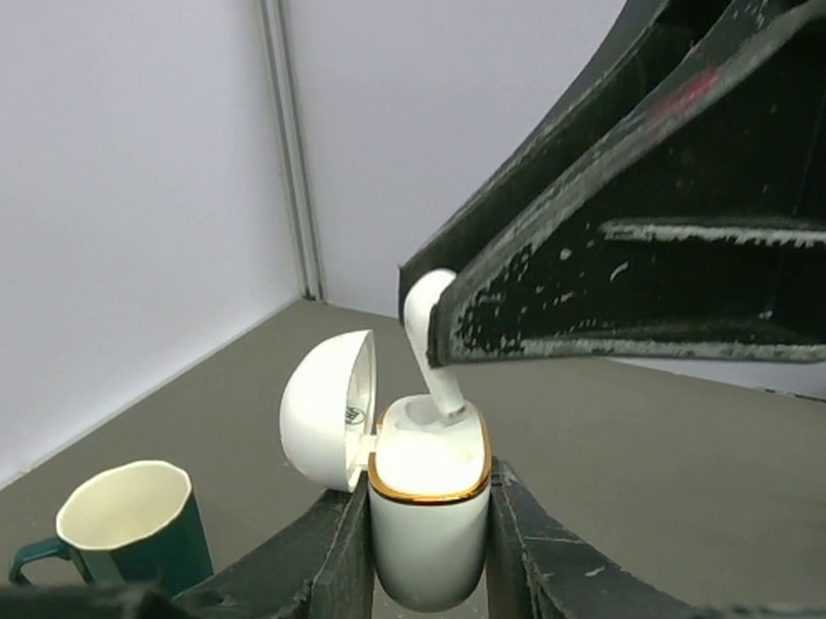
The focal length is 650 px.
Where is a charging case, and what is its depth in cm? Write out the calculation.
Position in the image: (427, 463)
Edge pixels: (318, 347), (480, 568)
Span in pixels = √((480 − 318)² + (568 − 347)²) = 274 px
Actual span ≈ 5.2 cm
Distance = focal length × actual span / span in pixels = 650 × 5.2 / 274 = 12.3 cm
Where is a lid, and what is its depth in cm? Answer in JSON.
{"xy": [327, 401], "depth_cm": 11.4}
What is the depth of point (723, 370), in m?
0.758
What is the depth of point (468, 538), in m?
0.115
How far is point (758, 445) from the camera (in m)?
0.616
